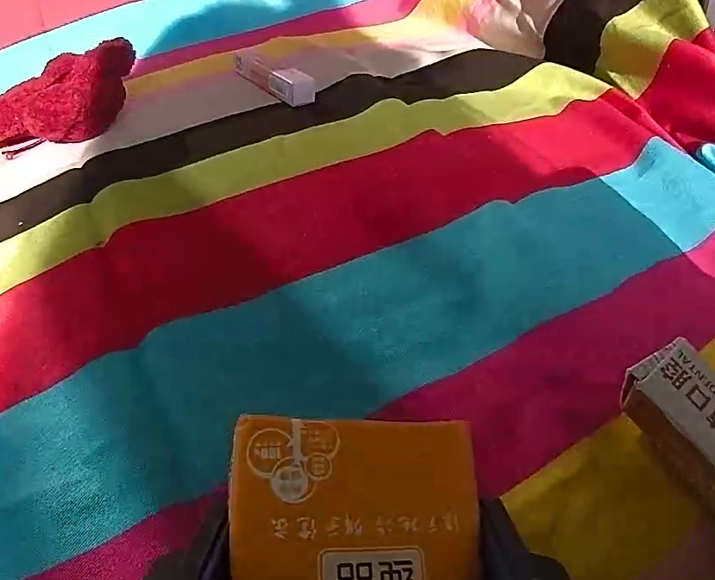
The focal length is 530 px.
Is a striped cloth in the frame? Return a boolean.
true
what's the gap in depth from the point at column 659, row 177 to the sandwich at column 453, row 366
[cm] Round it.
I don't see any sandwich in this image.
Give the depth of the point at column 646, row 478 relative to the camera. [cm] Round it.
Maybe 14 cm.
Where in the image do you see a small white tube box, and how far from the camera (in cm)?
column 279, row 77, 31 cm
